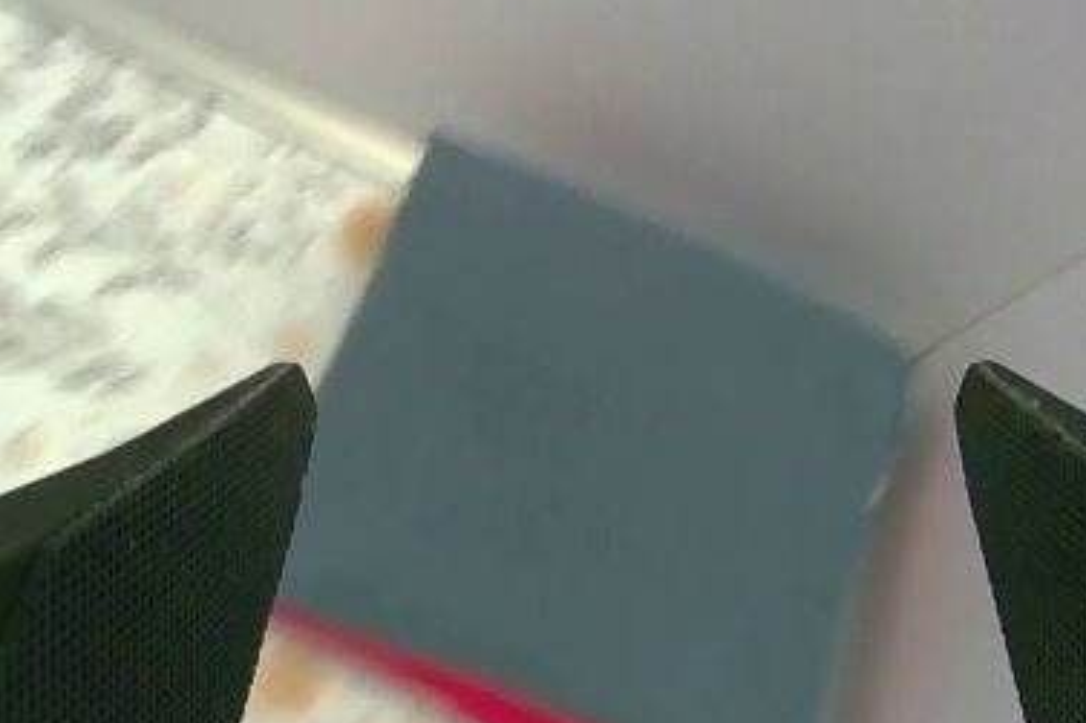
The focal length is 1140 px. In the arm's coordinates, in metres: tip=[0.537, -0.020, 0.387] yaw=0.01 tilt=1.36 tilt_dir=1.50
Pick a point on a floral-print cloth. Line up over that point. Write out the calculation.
Floral-print cloth: pixel (4, 243)
Where the gripper would land: (342, 677)
Offset right in the picture ≈ -0.165 m
Offset up in the picture ≈ 0.171 m
Picture right, in the arm's axes = (cos(yaw), sin(yaw)) = (cos(0.01), sin(0.01)) = (1.000, 0.010)
Picture up, in the arm's axes = (-sin(yaw), cos(yaw)) = (-0.010, 1.000)
Move = offset right · picture right + offset up · picture up = -0.165 · (1.000, 0.010) + 0.171 · (-0.010, 1.000) = (-0.167, 0.169) m
Goal = tip + move = (0.537, -0.020) + (-0.167, 0.169) = (0.370, 0.149) m
Distance to move = √((-0.167)² + 0.169²) = 0.238 m
Lined up before the move (within 0.02 m)? 0.238 ≥ 0.02, so no
